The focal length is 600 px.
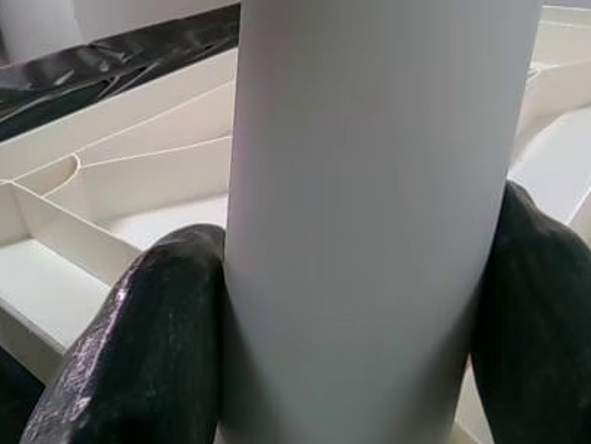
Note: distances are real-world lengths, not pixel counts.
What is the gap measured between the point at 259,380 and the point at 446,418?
2.5 cm

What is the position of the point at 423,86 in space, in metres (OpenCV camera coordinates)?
(0.014, -0.015, 0.063)

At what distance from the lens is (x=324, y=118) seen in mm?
65

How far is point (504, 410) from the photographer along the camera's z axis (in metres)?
0.07

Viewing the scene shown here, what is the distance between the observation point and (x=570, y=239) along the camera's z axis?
0.07 m

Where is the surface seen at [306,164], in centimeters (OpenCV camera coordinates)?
(0.1, -0.7, 6.7)

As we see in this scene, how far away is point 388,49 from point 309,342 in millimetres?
35

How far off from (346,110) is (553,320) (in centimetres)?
3.2

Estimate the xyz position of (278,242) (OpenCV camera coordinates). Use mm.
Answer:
(-2, 2, 71)

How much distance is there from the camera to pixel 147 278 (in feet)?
0.24

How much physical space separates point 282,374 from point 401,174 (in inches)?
1.15

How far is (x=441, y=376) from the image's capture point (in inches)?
3.05

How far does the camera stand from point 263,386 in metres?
0.08

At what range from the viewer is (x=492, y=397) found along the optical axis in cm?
7.3

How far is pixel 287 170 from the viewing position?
68 mm

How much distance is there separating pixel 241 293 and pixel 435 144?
0.03 metres

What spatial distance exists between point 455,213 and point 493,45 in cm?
1.9

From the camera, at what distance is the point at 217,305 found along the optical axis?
77 mm
